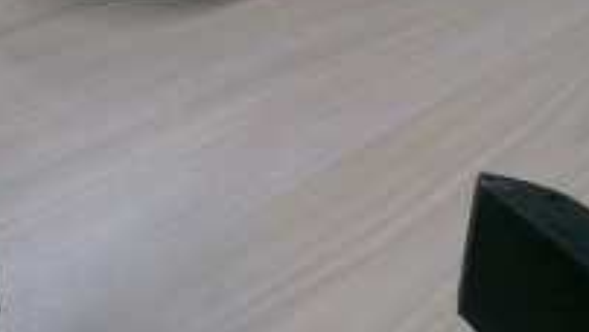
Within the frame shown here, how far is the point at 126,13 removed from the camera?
193mm

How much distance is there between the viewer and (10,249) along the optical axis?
0.460 feet

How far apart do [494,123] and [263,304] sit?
0.374ft

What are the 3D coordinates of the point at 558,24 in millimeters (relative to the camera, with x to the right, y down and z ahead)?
(103, -57, 280)

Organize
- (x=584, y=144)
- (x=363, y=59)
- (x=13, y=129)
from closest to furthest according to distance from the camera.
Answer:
(x=13, y=129) < (x=363, y=59) < (x=584, y=144)

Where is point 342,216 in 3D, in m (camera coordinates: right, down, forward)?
(0.013, 0.014, 0.185)

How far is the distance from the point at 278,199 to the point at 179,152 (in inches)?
1.20

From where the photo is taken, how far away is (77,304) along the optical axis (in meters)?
0.14

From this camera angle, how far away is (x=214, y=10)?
20.9 centimetres

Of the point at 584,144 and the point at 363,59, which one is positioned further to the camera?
the point at 584,144

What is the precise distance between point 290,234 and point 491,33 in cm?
13.2

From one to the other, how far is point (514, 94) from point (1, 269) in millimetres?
186

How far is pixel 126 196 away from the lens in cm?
16.0

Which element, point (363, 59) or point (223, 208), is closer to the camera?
point (223, 208)

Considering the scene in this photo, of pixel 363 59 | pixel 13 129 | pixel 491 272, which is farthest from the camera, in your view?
pixel 363 59

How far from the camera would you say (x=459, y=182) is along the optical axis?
0.21 m

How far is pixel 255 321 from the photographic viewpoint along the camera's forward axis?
0.16 metres

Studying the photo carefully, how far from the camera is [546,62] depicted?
0.26m

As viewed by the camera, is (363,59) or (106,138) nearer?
(106,138)

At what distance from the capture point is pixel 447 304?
18.3 centimetres

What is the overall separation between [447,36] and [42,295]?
17.5cm

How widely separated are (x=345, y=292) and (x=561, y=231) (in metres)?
0.09

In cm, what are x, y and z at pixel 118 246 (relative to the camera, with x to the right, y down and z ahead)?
(-4.4, 2.0, 15.2)
